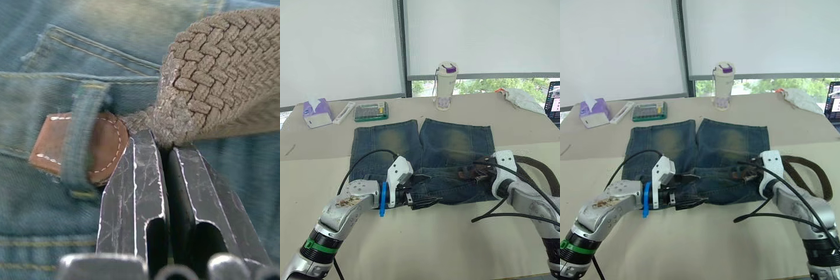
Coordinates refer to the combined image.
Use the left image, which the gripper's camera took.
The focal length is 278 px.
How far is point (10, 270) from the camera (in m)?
0.106
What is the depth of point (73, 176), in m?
0.108
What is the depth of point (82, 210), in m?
0.113
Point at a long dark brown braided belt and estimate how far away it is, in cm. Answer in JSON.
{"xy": [245, 72], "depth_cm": 9.8}
